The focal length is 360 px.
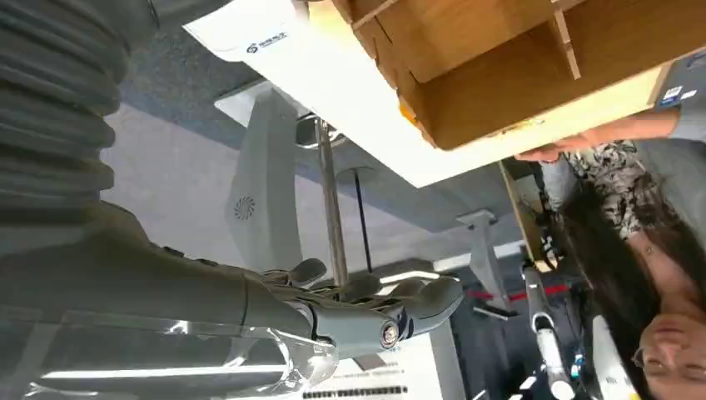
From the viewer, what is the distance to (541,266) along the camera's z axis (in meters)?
2.027

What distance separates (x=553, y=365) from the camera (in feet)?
5.374
